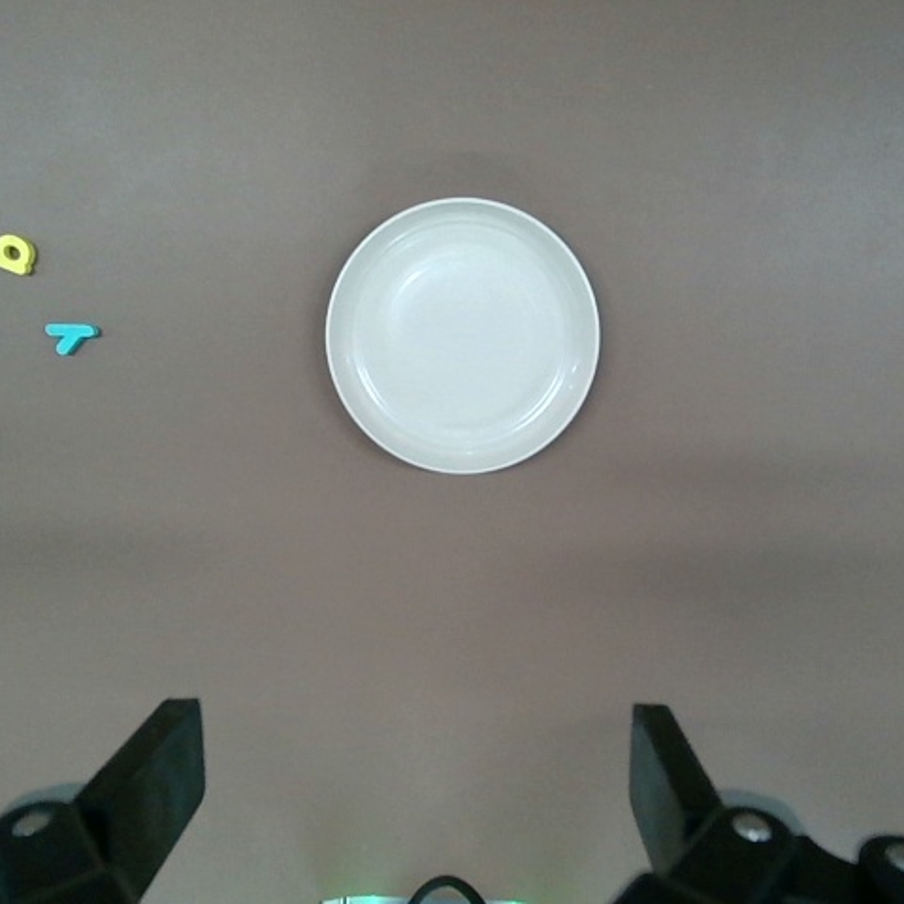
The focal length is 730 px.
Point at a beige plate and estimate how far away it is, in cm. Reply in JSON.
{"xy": [460, 338], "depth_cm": 54.6}
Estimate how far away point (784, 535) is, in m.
0.591
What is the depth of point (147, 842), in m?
0.125
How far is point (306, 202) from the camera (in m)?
0.525
